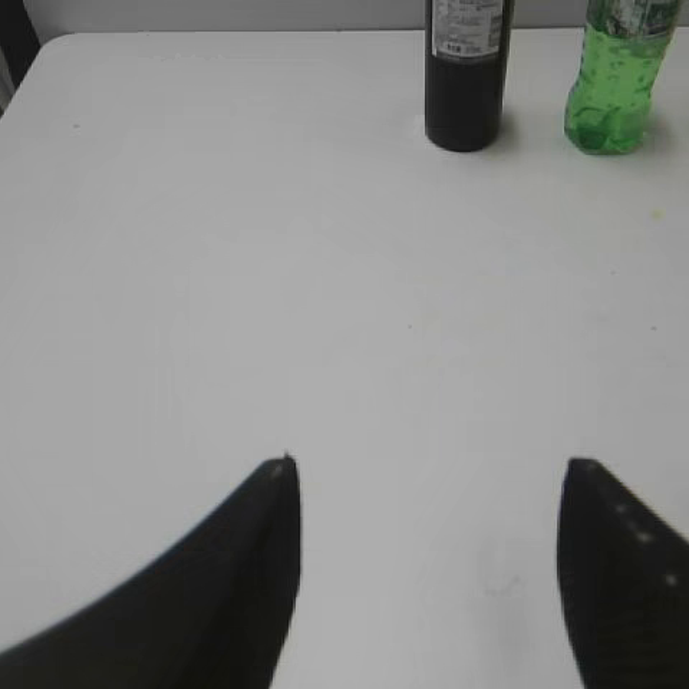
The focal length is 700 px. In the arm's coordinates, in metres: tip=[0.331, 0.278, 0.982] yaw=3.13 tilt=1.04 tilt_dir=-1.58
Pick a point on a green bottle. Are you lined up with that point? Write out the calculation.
Green bottle: at (629, 32)
Spot straight below the gripper: below the image
Error right in the image ≈ 0.133 m
Error up in the image ≈ 0.386 m
Image right, in the arm's axes = (cos(yaw), sin(yaw)) = (cos(3.13), sin(3.13)) = (-1.000, 0.012)
Image up, in the arm's axes = (-sin(yaw), cos(yaw)) = (-0.012, -1.000)
Move = error right · image right + error up · image up = 0.133 · (-1.000, 0.012) + 0.386 · (-0.012, -1.000) = (-0.138, -0.384) m
New position = tip + move = (0.331, 0.278) + (-0.138, -0.384) = (0.193, -0.106) m
Distance to move = √((-0.138)² + (-0.384)²) = 0.408 m
Lined up (within 0.02 m)? 0.408 ≥ 0.02, so no
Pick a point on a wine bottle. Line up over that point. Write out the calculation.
Wine bottle: at (465, 29)
Spot straight below the gripper: below the image
Error right in the image ≈ 0.027 m
Error up in the image ≈ 0.386 m
Image right, in the arm's axes = (cos(yaw), sin(yaw)) = (cos(3.13), sin(3.13)) = (-1.000, 0.012)
Image up, in the arm's axes = (-sin(yaw), cos(yaw)) = (-0.012, -1.000)
Move = error right · image right + error up · image up = 0.027 · (-1.000, 0.012) + 0.386 · (-0.012, -1.000) = (-0.032, -0.386) m
New position = tip + move = (0.331, 0.278) + (-0.032, -0.386) = (0.299, -0.108) m
Distance to move = √((-0.032)² + (-0.386)²) = 0.387 m
Lined up to begin with (within 0.02 m)? 0.387 ≥ 0.02, so no
